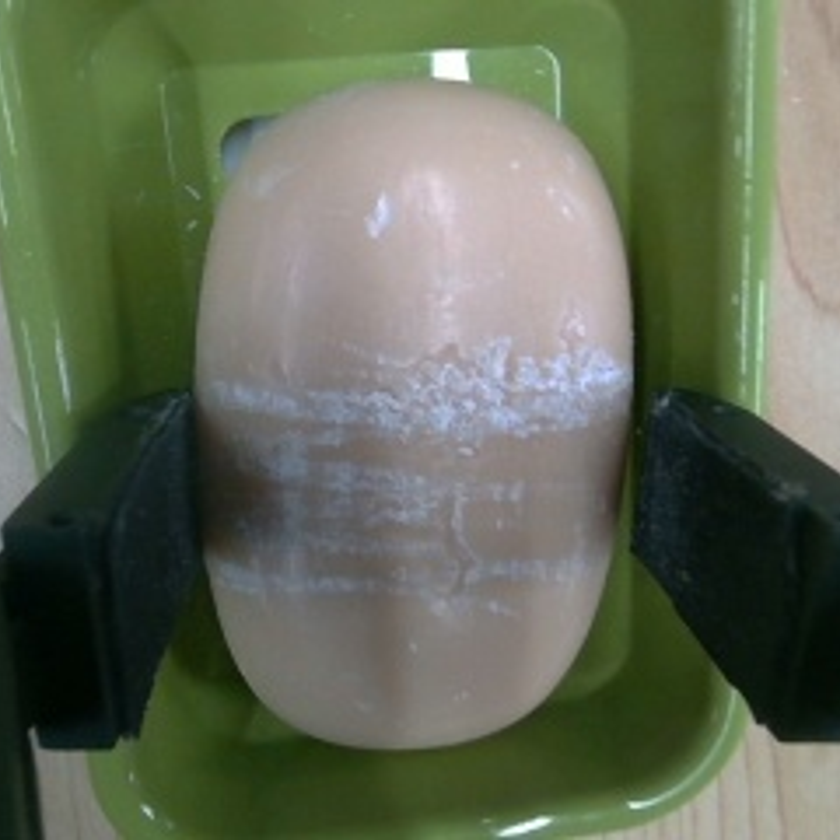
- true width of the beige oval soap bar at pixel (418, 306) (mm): 46
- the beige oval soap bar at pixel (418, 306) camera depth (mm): 74
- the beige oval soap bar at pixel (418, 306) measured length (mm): 73
